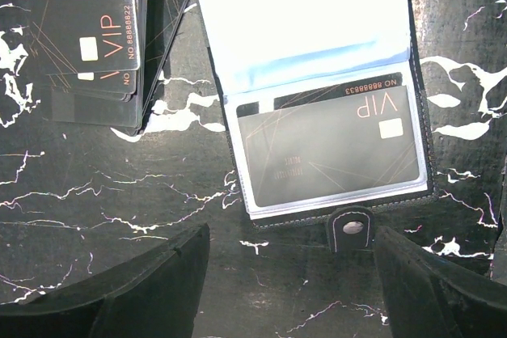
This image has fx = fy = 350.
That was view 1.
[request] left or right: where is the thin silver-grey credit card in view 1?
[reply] right
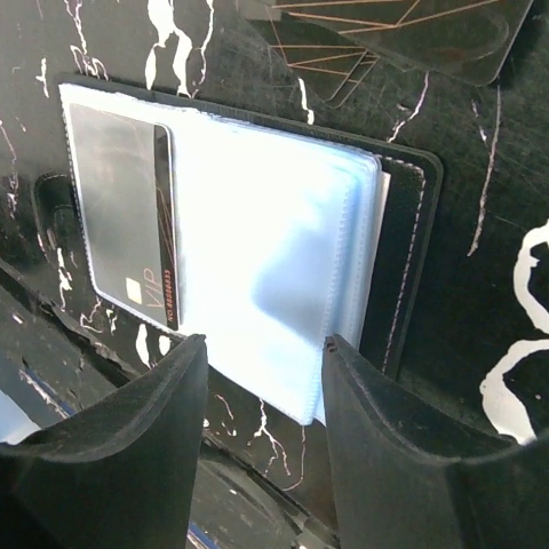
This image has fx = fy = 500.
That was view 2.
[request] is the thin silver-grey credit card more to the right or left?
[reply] left
